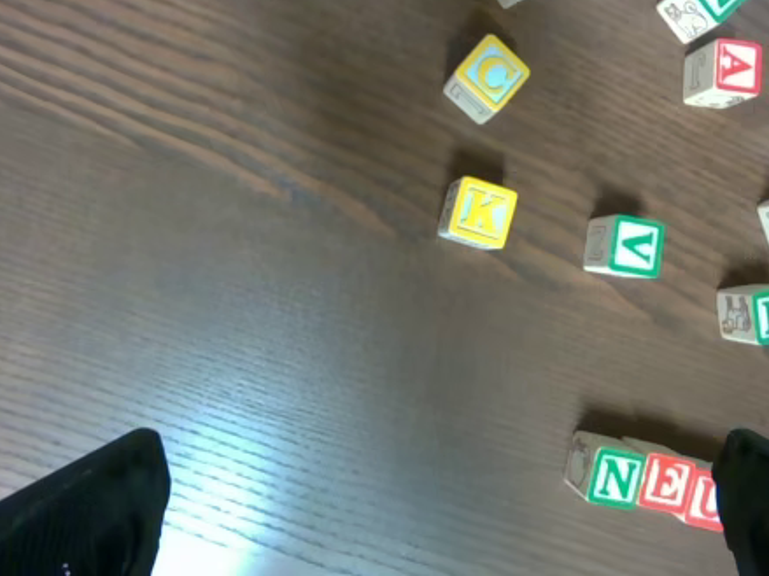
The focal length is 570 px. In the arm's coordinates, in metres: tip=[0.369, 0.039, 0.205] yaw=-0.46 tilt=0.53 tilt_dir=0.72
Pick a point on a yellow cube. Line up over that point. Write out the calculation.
Yellow cube: at (480, 202)
Spot straight below the gripper: (347, 336)
Gap right in the image ~ 0.064 m
Gap up in the image ~ 0.070 m
Image right, in the arm's axes = (cos(yaw), sin(yaw)) = (cos(-0.46), sin(-0.46)) = (0.896, -0.444)
Image up, in the arm's axes = (-sin(yaw), cos(yaw)) = (0.444, 0.896)
Move = gap right * image right + gap up * image up = 0.064 * (0.896, -0.444) + 0.070 * (0.444, 0.896) = (0.088, 0.034) m
Target = tip + move = (0.369, 0.039) + (0.088, 0.034) = (0.457, 0.073) m
Length of the move = sqrt(0.088**2 + 0.034**2) = 0.094 m
Lined up already (within 0.02 m)? 0.094 >= 0.02, so no
